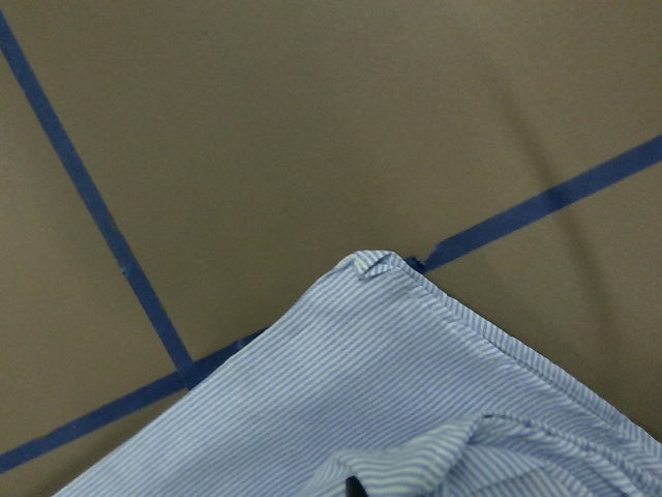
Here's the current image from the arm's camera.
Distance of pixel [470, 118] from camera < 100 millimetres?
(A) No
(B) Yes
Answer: A
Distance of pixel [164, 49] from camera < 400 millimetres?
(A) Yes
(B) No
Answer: A
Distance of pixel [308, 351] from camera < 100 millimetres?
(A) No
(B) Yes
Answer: A
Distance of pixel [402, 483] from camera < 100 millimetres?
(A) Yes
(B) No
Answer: B
